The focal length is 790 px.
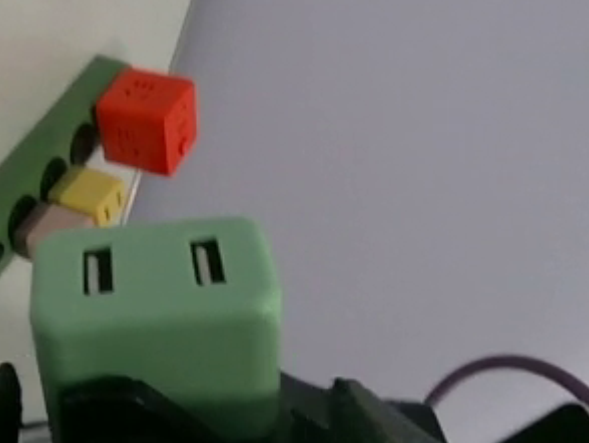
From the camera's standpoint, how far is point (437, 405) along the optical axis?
81.5cm

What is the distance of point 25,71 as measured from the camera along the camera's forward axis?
0.557m

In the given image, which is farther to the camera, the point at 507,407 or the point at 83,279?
the point at 507,407

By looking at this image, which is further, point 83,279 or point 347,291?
point 347,291

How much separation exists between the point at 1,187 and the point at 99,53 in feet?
0.585

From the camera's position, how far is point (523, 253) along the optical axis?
32.73 inches

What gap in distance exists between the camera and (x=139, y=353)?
0.120 metres

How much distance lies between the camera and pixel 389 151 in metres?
0.867

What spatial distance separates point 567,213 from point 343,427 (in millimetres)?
749

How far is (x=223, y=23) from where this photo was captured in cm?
91.6

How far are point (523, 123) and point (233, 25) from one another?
0.335 metres

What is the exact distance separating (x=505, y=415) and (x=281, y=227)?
0.996 ft

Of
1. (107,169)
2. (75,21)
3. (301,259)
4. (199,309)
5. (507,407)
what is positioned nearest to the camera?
(199,309)

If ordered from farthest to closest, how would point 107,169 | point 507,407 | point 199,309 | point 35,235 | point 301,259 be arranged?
1. point 301,259
2. point 507,407
3. point 107,169
4. point 35,235
5. point 199,309

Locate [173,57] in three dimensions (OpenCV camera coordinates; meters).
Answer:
(-0.135, -0.180, 0.878)

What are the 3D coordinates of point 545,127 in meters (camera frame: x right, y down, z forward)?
(0.256, -0.094, 0.850)

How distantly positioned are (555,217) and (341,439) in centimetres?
74.4

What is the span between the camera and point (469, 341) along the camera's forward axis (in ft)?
2.700

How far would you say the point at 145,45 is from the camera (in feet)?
2.470

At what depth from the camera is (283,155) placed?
0.881 meters

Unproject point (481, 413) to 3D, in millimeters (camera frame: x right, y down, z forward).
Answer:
(190, 196, 808)

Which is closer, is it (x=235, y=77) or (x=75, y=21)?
(x=75, y=21)

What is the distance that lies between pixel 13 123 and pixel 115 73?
116 millimetres
